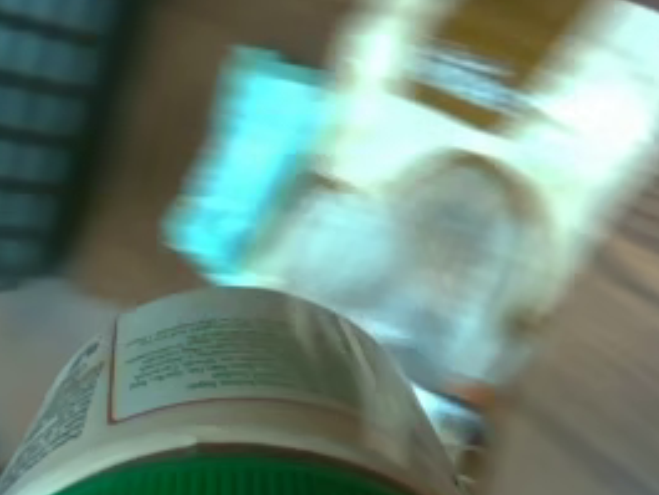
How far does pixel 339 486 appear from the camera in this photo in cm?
7.7

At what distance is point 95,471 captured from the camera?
3.08 inches

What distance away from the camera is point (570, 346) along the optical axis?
12.72 inches

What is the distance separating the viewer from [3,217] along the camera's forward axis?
22.06 inches

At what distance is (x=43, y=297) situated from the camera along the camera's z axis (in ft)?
2.163

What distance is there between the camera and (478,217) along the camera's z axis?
12.74 inches

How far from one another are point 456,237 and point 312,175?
0.082 meters

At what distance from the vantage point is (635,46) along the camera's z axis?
0.306 m

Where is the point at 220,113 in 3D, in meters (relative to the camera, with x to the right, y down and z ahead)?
(-0.069, -0.082, 0.505)

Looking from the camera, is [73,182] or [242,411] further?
[73,182]

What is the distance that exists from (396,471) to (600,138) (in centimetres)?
24.2

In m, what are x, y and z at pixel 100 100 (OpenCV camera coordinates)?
(-0.164, -0.104, 0.572)

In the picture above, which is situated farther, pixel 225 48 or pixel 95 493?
pixel 225 48

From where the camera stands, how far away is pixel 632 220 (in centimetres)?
31.3

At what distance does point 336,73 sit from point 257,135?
0.173 feet

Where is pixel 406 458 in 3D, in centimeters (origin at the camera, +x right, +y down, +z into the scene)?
(0.8, 2.3, 8.9)

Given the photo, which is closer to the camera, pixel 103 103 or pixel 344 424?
pixel 344 424

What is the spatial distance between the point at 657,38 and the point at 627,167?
0.150 ft

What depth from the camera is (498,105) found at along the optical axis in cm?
31.9

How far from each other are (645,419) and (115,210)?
405 millimetres

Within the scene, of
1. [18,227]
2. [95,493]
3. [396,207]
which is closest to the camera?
[95,493]

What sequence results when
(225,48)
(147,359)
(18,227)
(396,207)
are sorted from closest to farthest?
(147,359) < (396,207) < (225,48) < (18,227)

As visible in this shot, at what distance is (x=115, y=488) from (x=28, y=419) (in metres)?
0.640
